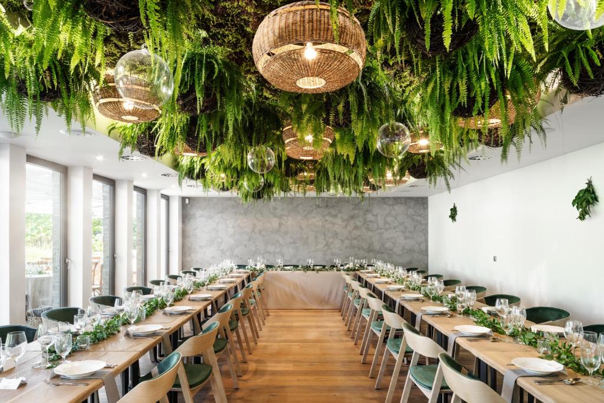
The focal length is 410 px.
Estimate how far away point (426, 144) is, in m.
4.188
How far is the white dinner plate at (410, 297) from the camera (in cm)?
529.3
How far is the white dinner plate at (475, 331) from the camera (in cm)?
339.8
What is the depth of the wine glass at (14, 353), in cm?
246.7
